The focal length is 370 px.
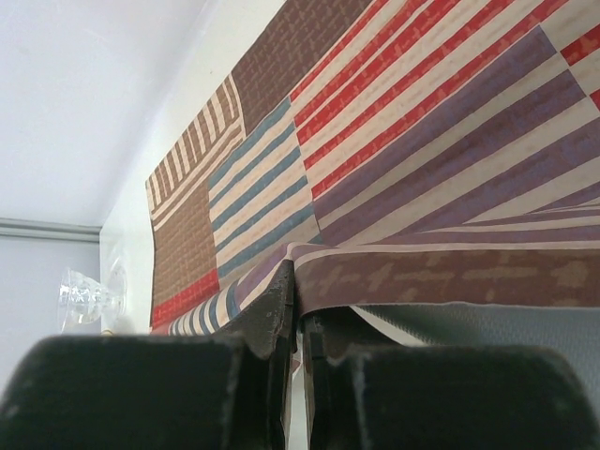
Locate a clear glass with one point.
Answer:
(83, 292)

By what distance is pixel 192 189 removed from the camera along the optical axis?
444 millimetres

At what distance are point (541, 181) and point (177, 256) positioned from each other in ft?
1.29

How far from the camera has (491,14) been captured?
0.612 feet

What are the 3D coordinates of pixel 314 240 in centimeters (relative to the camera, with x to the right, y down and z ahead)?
(0.8, 1.1, 26.7)

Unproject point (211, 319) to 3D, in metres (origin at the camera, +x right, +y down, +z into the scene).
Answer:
(-0.088, 0.091, 0.353)

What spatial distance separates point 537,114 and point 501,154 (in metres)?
0.02

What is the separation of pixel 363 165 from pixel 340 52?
95 mm

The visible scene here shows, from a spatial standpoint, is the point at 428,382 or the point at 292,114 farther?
the point at 292,114

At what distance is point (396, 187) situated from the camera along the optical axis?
0.22m

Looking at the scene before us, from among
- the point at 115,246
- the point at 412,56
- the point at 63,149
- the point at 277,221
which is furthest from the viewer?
the point at 115,246

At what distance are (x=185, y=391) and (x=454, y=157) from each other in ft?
0.63

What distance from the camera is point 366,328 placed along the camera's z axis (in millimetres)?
80

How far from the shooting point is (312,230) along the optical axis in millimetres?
270

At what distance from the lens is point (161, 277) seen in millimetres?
484

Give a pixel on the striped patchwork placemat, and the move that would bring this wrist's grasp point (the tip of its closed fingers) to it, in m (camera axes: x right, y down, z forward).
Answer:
(421,122), offset (0.070, -0.076, 0.061)

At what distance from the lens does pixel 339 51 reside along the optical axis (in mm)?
271

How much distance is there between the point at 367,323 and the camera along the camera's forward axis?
0.277 feet
